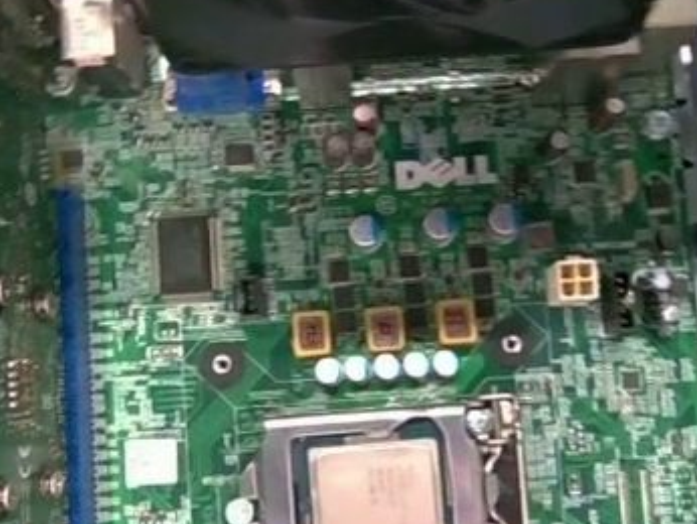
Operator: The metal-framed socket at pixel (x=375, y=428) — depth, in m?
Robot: 0.199 metres
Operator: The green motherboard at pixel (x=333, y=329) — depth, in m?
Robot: 0.207 metres
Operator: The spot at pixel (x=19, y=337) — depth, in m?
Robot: 0.172 metres
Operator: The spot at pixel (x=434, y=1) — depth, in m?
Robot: 0.159 metres
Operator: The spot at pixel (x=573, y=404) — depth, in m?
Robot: 0.203 metres
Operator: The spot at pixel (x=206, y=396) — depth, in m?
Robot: 0.206 metres
